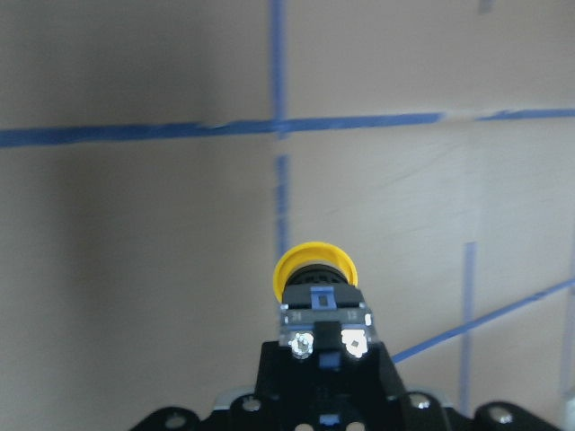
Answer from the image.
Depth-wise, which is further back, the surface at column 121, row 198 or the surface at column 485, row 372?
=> The surface at column 485, row 372.
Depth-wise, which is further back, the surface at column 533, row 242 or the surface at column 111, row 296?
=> The surface at column 533, row 242.
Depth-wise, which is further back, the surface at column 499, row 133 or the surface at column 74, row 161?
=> The surface at column 499, row 133.
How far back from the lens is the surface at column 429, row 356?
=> Approx. 18.2 in.
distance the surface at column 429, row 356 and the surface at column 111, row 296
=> Approx. 13.6 in.
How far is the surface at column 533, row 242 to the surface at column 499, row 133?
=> Approx. 6.6 in.
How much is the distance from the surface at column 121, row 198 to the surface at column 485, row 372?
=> Approx. 19.0 in.
